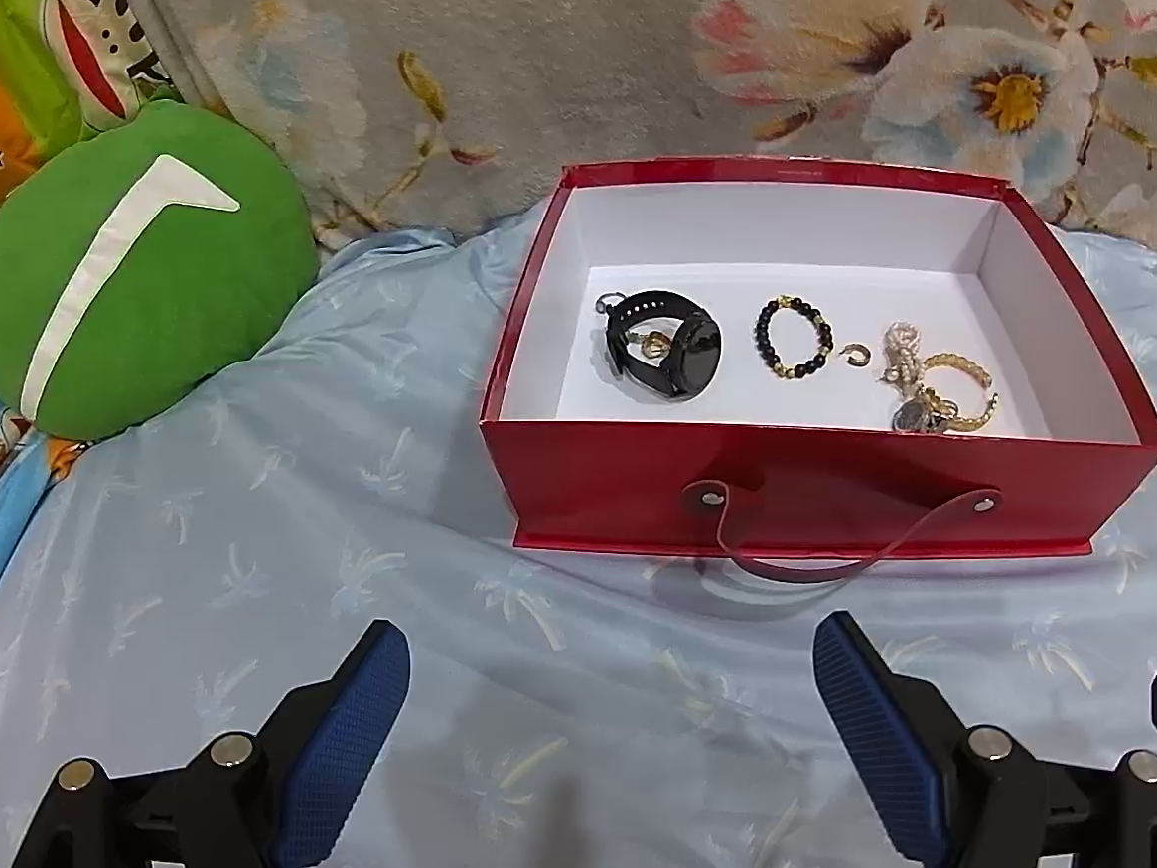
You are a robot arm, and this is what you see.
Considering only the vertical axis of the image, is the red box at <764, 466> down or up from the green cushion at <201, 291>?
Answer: Down
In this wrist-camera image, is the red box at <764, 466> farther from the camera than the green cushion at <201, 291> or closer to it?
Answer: Closer
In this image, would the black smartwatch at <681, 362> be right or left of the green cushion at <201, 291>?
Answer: Right
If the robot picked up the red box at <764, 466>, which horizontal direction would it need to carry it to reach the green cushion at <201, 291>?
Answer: Left
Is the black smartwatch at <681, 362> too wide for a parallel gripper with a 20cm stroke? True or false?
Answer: False
